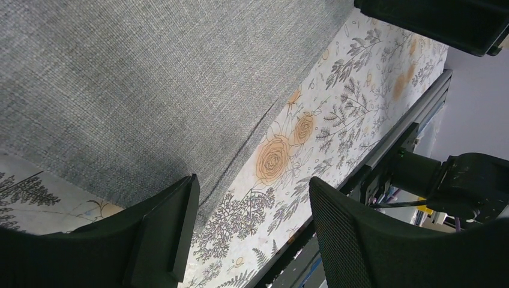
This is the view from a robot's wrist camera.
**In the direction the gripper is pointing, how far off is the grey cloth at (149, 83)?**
1.8 cm

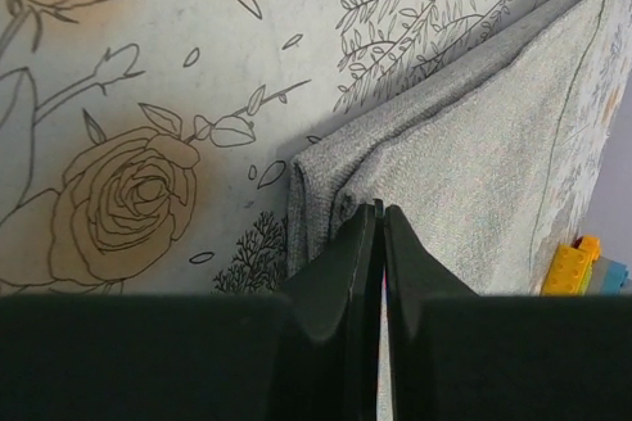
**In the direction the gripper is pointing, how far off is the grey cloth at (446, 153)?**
3.1 cm

